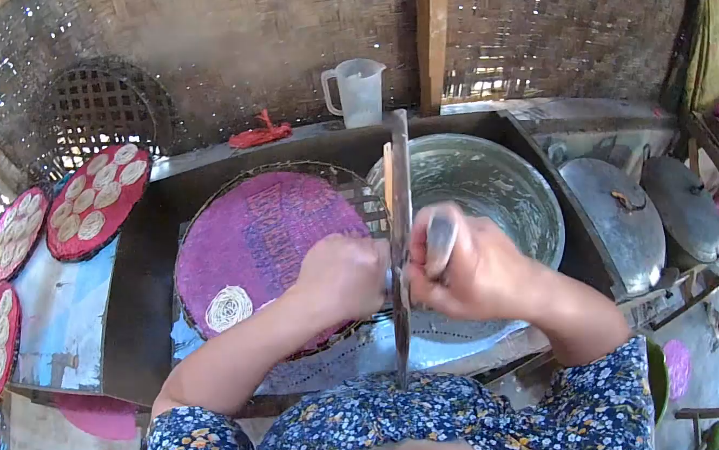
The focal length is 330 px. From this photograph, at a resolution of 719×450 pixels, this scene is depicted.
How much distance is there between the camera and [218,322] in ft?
1.52

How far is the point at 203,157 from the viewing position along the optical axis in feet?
2.86

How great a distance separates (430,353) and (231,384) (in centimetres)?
45.8

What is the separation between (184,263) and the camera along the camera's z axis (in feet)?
1.75

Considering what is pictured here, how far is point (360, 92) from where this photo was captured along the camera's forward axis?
30.58 inches

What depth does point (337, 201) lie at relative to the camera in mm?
595

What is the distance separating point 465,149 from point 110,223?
81.2 centimetres

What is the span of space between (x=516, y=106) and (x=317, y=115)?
0.63m

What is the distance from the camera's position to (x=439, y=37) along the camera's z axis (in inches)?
25.40

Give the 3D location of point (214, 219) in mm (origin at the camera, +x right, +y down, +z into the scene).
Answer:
(-275, -11, 592)

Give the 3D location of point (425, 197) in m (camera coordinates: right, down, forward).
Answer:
(0.177, -0.072, 0.876)

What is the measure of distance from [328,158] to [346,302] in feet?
2.10

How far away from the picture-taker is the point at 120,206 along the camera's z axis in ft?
1.87

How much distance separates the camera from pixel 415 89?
34.24 inches

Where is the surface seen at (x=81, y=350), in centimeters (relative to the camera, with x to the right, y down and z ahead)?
(-48.5, 22.9, 40.3)

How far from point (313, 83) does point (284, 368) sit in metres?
0.69

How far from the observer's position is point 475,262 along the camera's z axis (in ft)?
0.71

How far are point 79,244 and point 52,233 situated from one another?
5.96 inches
